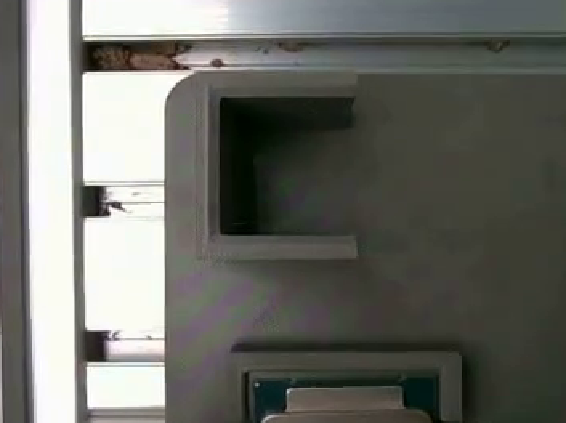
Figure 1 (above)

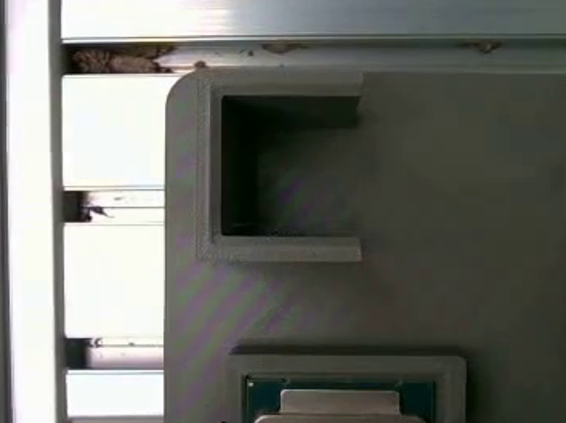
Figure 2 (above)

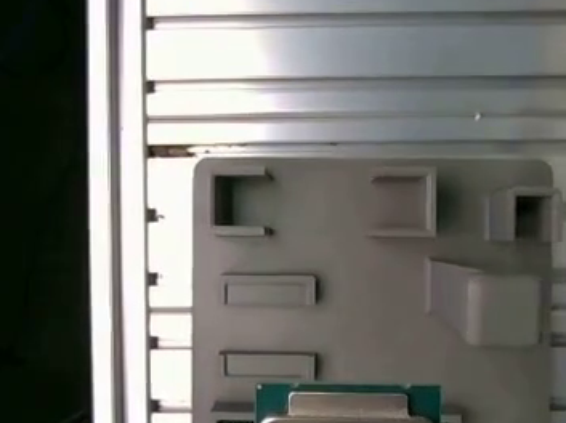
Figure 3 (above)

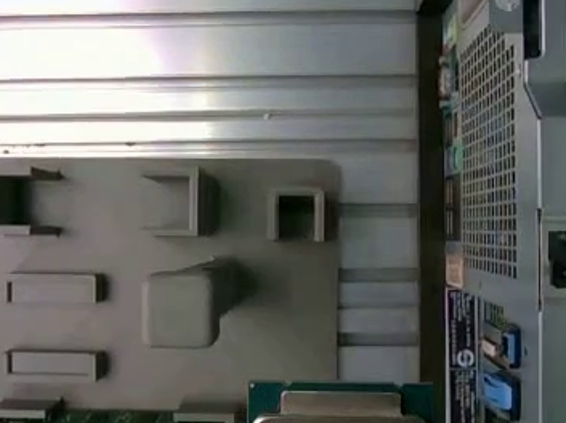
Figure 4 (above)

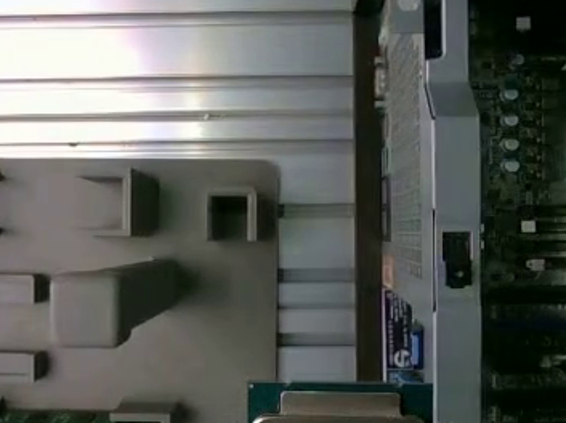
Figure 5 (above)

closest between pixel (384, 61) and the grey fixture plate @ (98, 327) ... grey fixture plate @ (98, 327)
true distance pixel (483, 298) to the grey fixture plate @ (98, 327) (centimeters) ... 22
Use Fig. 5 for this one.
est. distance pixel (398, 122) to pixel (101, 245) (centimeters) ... 20
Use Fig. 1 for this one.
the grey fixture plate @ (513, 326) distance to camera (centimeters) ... 16
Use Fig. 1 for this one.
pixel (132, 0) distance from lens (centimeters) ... 18
